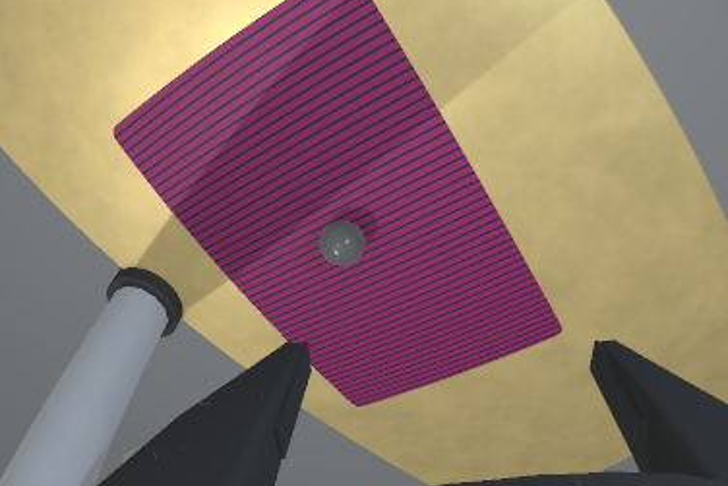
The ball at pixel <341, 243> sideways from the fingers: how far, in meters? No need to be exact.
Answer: left 0.07 meters
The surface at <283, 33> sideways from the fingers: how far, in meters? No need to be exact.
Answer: left 0.11 meters
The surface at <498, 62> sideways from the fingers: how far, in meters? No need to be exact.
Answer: right 0.06 meters
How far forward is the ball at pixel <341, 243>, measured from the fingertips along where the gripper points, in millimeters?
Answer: 300 millimeters
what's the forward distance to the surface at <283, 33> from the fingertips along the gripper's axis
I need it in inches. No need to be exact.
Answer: 12 inches
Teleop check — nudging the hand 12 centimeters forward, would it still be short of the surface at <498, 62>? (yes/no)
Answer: yes
